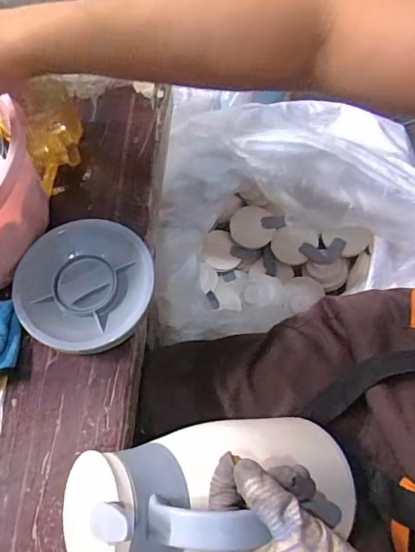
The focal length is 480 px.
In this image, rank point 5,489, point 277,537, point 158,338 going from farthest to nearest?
point 158,338 → point 5,489 → point 277,537

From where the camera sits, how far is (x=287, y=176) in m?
0.674

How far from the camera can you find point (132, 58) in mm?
339

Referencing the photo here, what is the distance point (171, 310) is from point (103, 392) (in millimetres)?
277

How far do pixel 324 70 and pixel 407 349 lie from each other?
27.9 centimetres

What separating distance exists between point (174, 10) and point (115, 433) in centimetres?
35.2

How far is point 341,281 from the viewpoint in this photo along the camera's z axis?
0.893 m

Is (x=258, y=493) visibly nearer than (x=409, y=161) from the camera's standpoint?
Yes

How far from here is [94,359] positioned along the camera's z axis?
18.49 inches

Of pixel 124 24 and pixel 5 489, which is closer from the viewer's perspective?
pixel 124 24

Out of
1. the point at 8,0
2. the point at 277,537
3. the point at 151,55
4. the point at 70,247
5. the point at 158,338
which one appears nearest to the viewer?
the point at 277,537

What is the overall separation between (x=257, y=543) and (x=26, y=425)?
24.7 cm

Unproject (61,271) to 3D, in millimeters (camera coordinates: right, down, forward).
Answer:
(-147, -4, 478)

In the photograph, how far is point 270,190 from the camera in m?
0.681

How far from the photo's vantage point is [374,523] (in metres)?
0.470

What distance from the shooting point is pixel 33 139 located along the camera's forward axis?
1.785 ft

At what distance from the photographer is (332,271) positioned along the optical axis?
2.928 feet

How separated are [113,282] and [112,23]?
237mm

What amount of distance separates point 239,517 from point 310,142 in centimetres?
53.7

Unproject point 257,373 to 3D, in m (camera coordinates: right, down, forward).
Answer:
(0.056, 0.110, 0.536)

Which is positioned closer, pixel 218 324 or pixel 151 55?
pixel 151 55

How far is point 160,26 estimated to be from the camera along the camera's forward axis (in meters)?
0.324

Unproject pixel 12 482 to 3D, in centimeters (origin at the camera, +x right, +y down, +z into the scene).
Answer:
(-17.6, 18.7, 42.6)
